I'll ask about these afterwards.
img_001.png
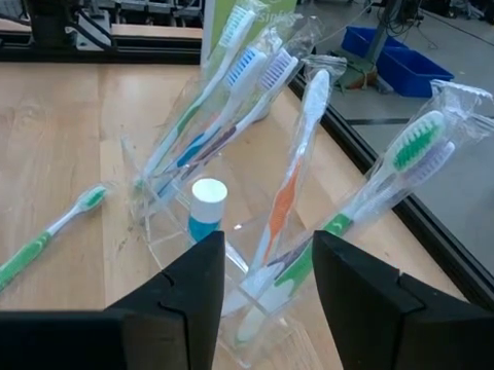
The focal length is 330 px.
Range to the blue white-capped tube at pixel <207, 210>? About 209 millimeters
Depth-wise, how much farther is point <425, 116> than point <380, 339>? About 83 millimeters
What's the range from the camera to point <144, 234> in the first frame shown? About 292 millimeters
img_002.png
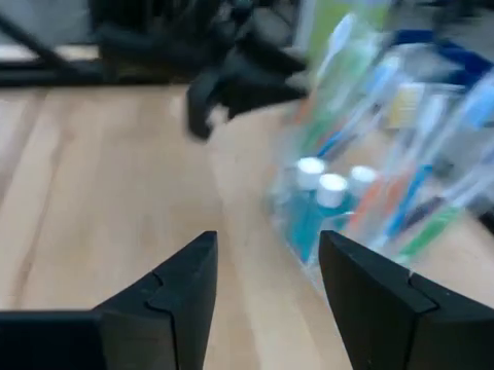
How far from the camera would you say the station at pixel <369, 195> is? About 285 millimeters
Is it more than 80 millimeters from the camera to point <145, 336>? No
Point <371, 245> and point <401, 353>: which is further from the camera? Point <371, 245>
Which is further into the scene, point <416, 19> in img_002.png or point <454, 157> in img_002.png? Point <416, 19> in img_002.png
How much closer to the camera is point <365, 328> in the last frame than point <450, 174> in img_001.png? 1955 millimeters
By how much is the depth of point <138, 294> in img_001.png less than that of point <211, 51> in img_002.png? 241 millimeters
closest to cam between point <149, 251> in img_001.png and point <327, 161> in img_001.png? Point <149, 251> in img_001.png
